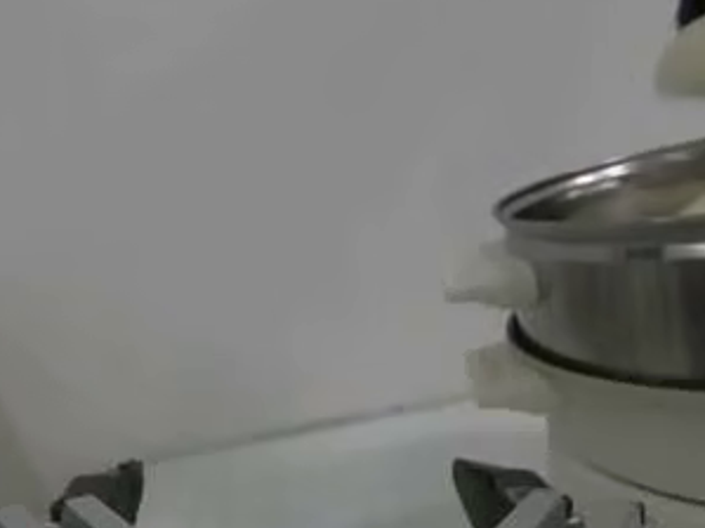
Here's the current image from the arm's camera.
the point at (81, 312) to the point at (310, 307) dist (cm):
22.9
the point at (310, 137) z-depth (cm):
73.0
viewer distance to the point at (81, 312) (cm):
74.8
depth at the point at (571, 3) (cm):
72.2
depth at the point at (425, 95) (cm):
72.9
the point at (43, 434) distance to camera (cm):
76.6
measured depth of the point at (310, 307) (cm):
75.8
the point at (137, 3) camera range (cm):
70.4
